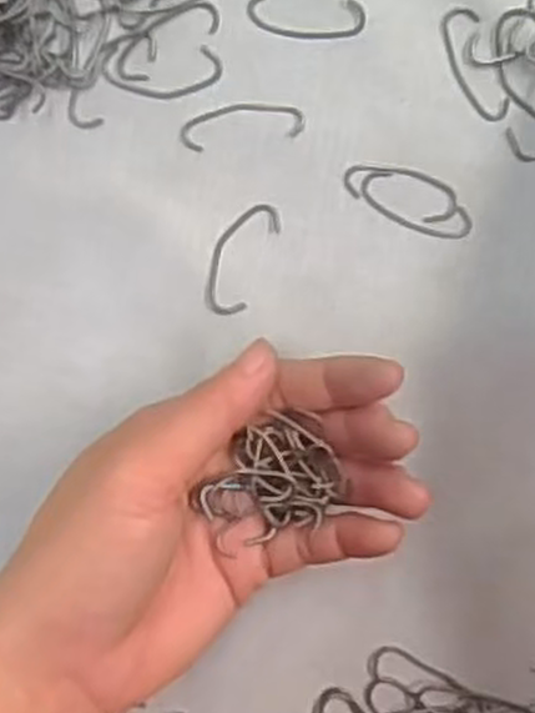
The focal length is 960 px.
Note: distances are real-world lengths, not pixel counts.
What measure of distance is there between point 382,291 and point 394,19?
0.09 meters

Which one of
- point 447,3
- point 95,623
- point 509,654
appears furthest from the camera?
point 509,654

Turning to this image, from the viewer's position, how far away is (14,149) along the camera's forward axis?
309 millimetres

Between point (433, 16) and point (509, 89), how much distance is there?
0.03 metres

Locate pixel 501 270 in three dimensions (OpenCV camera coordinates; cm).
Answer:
(7.5, -2.8, 30.4)

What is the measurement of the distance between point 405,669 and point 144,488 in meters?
0.12

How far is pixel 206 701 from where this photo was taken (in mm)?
335

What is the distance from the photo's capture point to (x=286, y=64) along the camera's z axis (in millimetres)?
299

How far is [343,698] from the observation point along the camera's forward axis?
13.09 inches

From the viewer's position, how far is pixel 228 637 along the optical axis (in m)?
0.33

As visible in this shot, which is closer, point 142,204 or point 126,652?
point 126,652

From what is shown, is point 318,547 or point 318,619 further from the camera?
point 318,619

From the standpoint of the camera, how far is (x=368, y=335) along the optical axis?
31.1cm

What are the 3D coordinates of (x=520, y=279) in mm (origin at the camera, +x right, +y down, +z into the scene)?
(81, -25, 304)

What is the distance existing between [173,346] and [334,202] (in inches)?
2.78

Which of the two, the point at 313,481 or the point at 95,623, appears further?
the point at 313,481

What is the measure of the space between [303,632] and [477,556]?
6.3 cm

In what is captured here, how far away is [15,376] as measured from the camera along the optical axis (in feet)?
1.06

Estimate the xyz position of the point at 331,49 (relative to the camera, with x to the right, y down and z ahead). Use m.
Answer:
(0.020, -0.097, 0.296)

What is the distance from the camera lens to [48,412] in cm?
32.3

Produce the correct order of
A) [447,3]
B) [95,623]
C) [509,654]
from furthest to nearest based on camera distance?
[509,654], [447,3], [95,623]

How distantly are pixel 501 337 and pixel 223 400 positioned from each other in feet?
0.31

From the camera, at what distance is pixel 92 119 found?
306 mm
